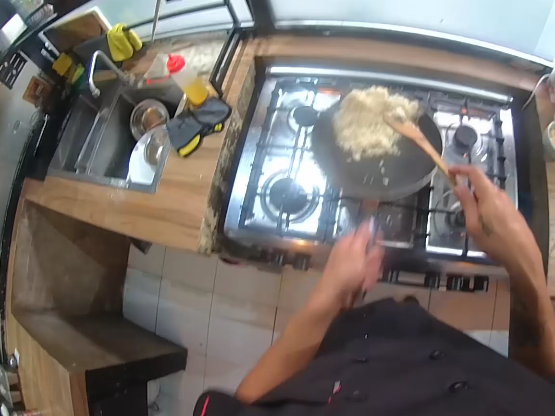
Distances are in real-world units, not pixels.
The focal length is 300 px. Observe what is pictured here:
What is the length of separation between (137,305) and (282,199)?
5.166 feet

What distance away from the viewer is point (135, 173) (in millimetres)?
1040

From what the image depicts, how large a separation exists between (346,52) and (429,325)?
79.3 cm

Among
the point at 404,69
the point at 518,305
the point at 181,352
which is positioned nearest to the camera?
the point at 518,305

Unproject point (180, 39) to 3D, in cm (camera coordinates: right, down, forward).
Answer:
(-38.8, -60.3, 92.4)

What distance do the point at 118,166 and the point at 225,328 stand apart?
1063 mm

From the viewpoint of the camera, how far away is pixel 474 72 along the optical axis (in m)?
0.669

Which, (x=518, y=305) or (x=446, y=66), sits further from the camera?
(x=446, y=66)

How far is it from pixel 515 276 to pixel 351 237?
24.7 cm

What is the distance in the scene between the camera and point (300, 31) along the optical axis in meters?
0.819

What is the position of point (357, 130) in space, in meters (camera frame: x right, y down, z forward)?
(0.175, -0.174, 0.628)

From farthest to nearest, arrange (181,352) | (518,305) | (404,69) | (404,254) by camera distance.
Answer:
(181,352), (404,69), (404,254), (518,305)

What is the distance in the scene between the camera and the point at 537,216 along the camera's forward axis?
1.865 feet

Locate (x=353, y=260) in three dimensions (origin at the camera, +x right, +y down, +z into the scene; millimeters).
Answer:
(108, 77, 413)

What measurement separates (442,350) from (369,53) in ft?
2.712

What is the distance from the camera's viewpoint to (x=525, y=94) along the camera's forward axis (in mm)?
619

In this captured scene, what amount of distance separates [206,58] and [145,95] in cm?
30.7

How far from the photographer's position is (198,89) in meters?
0.813

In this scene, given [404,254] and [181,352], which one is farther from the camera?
[181,352]

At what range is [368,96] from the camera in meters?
0.617

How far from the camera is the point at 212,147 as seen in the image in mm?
805

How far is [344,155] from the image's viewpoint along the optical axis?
629mm

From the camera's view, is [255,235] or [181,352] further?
[181,352]
